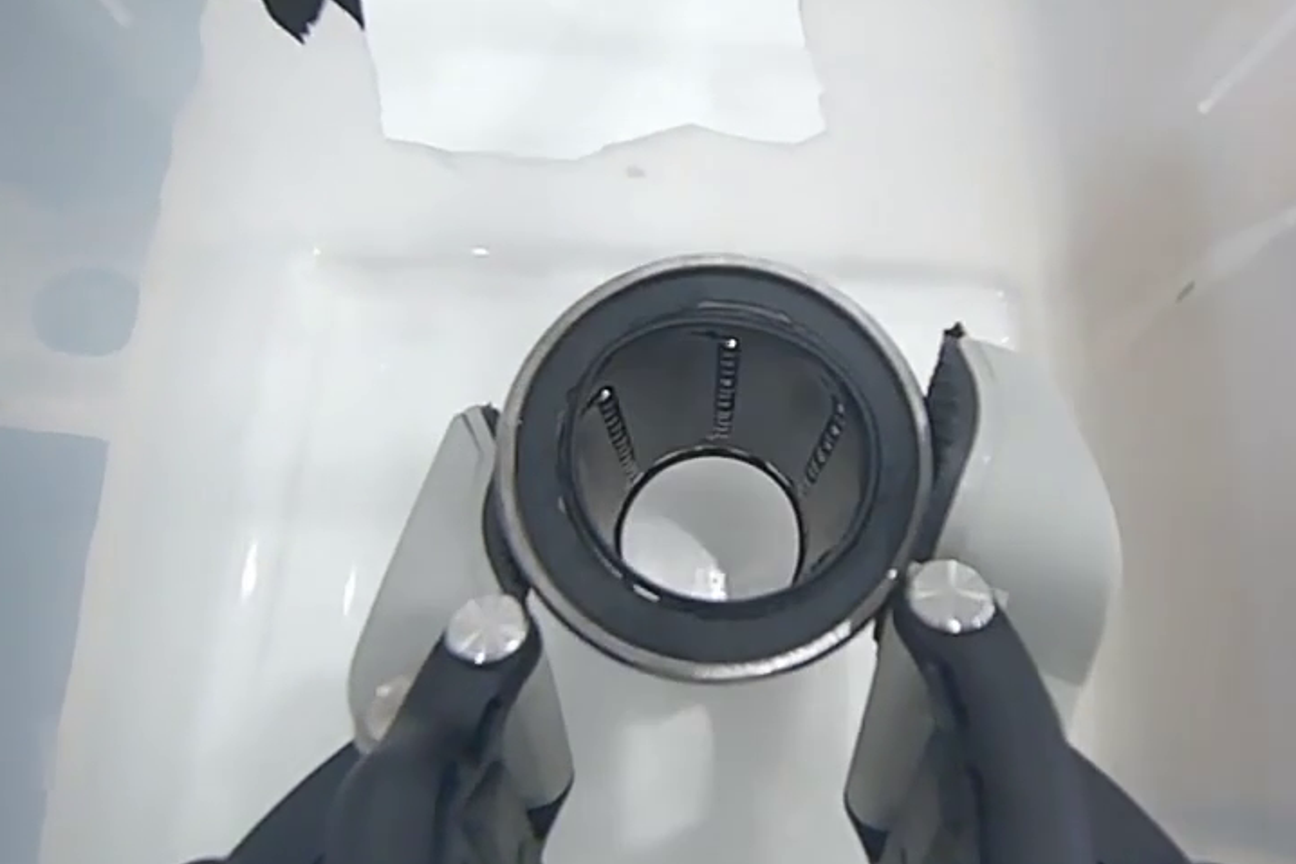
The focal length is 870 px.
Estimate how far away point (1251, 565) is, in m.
0.13
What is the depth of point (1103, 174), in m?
0.16
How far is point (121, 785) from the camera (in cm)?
15.7
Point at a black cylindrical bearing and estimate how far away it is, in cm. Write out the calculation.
Pixel: (710, 321)
Endpoints: (508, 401), (913, 537)
Apparent span = sqrt((913 - 508)**2 + (537 - 401)**2) = 427 px
True span ~ 5.1 cm
Distance from the camera = focal length * true span / apparent span = 870 * 5.1 / 427 = 10.4 cm
